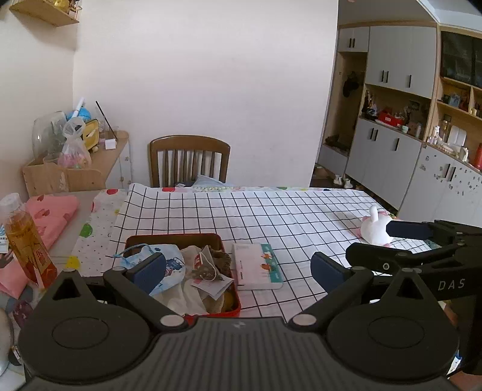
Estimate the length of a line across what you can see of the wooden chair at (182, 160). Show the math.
Physical size ≈ 45.2 cm
Edges: (148, 161), (229, 159)
Size in the image = √((229 − 148)² + (161 − 159)²) = 81 px
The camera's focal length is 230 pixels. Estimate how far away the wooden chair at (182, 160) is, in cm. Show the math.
Depth = focal length × physical size / size in the image = 230 × 45.2 / 81 = 128.3 cm
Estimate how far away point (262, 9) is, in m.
0.962
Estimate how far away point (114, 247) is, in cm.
42.7
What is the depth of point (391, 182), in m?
2.044
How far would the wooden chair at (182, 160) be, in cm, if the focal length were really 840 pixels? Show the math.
Depth = focal length × physical size / size in the image = 840 × 45.2 / 81 = 468.7 cm
